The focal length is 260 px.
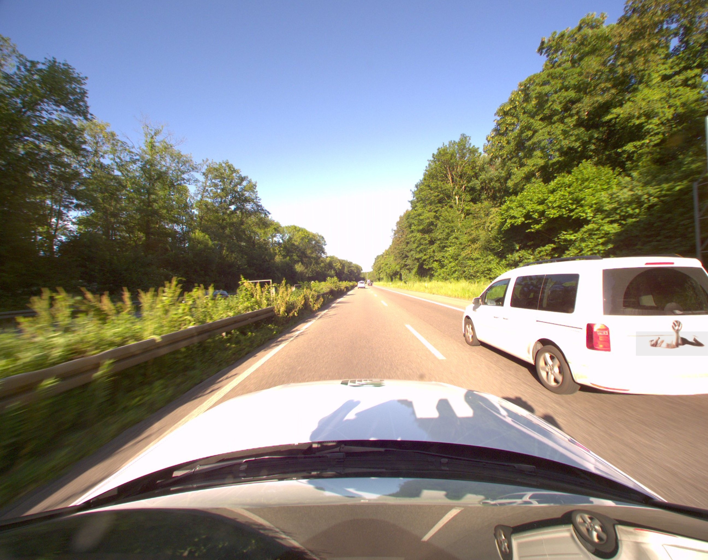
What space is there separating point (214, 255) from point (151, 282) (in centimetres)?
945

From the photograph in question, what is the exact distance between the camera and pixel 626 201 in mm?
12324

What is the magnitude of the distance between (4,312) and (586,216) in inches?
1214

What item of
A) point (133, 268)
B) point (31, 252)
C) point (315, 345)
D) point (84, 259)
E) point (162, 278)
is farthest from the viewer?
point (162, 278)

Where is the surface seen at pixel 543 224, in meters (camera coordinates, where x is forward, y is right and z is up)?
(17.06, 11.91, 3.40)

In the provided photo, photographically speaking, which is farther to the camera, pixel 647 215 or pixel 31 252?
pixel 31 252

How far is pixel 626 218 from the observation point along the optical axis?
12.7 metres

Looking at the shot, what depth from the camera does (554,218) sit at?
16.6m

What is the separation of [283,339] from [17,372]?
510 cm

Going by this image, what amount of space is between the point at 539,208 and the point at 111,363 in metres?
20.2

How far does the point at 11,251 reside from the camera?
49.8 feet

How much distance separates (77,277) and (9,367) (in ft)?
77.9

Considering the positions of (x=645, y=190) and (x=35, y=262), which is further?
(x=35, y=262)

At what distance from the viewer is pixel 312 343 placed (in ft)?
22.7

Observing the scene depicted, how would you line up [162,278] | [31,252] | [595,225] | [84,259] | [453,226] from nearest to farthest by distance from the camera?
[595,225], [31,252], [84,259], [162,278], [453,226]

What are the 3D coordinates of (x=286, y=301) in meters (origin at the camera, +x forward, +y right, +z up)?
(9.45, -2.60, -0.80)

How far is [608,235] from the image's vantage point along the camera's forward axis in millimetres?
13287

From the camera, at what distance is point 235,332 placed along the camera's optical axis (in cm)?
740

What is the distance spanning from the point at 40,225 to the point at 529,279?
126ft

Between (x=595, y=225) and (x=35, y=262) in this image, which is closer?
(x=595, y=225)

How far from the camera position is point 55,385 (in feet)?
8.15

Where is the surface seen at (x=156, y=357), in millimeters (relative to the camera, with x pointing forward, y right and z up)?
(3906, -2984, -1149)

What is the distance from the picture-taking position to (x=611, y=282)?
2.85m
